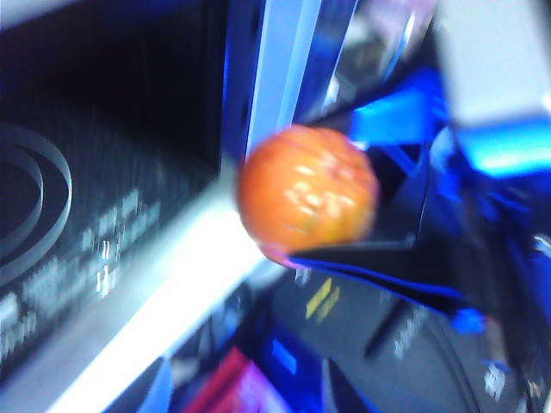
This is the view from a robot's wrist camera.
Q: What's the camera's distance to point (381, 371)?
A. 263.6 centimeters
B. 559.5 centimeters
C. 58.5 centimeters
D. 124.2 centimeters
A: C
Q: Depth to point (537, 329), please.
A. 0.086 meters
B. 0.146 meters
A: B
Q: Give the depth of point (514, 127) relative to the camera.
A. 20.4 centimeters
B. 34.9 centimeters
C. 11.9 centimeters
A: C
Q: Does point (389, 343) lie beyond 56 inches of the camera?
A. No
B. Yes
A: A
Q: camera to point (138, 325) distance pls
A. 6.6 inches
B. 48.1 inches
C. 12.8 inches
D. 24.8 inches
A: C
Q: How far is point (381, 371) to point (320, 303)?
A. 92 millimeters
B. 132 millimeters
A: B
